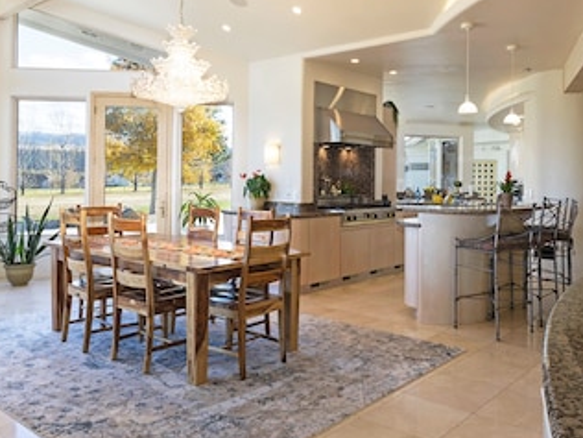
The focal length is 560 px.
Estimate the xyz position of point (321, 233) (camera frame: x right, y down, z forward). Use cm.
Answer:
(39, 16, 693)

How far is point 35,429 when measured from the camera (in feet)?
10.7

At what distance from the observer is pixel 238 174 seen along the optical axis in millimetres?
7893

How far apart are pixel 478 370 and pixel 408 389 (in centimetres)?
65

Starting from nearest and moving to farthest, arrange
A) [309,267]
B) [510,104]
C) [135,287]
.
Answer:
[135,287]
[309,267]
[510,104]

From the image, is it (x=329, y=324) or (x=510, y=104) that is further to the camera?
(x=510, y=104)

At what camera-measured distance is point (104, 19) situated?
7.71 metres

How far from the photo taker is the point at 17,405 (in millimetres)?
3572

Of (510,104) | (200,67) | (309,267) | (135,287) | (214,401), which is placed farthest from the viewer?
(510,104)

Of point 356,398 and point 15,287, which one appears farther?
point 15,287

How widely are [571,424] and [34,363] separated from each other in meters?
4.13

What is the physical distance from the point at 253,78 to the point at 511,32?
11.9ft

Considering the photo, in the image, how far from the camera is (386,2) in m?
5.44

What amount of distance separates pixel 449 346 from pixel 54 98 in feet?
19.4

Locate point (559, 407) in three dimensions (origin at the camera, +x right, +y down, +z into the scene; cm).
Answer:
(51, 35, 106)

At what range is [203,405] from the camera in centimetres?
350

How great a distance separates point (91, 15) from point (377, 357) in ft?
20.0

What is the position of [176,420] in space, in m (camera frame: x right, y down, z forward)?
(-0.63, 1.11, 3.30)

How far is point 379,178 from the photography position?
8.44 meters

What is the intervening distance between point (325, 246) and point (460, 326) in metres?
2.23

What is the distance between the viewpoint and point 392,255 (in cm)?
809

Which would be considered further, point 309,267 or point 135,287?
point 309,267

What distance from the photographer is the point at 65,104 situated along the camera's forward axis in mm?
7612
